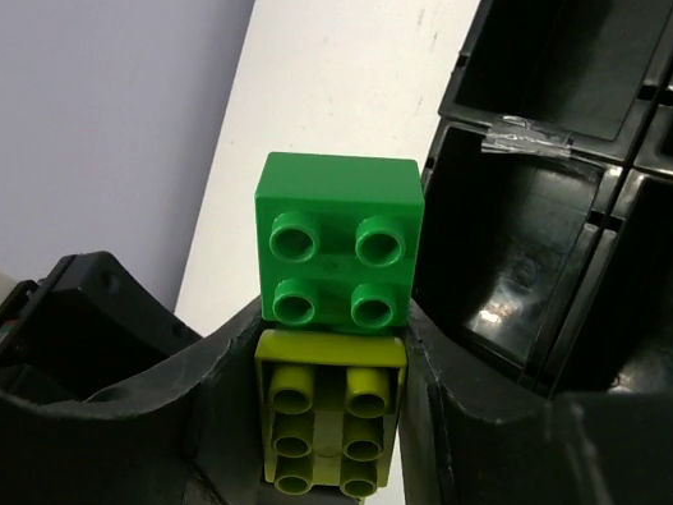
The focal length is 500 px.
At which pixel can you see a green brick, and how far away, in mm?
(341, 237), 101 mm

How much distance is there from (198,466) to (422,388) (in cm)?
3.8

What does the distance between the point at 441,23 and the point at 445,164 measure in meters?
0.17

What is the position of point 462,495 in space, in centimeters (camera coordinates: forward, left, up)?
(6.0, -1.5, -2.9)

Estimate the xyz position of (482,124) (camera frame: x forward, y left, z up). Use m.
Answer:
(0.290, -0.085, 0.075)

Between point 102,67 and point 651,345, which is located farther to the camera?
point 102,67

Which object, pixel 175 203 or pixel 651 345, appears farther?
pixel 175 203

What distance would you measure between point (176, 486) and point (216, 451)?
17 millimetres

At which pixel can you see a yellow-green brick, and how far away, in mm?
[328,430], 120 mm

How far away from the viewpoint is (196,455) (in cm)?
7.5

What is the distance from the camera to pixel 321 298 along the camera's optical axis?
0.11 metres

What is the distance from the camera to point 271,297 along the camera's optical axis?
0.11m

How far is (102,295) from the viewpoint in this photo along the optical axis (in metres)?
0.17

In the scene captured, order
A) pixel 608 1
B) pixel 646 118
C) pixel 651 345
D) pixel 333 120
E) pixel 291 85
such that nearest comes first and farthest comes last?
pixel 646 118
pixel 651 345
pixel 608 1
pixel 333 120
pixel 291 85

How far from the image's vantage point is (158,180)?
693mm

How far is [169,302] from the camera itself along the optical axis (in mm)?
783

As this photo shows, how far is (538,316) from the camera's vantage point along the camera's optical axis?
0.34 meters

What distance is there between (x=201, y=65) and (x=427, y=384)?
67.1cm

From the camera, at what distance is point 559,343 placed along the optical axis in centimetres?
26.2
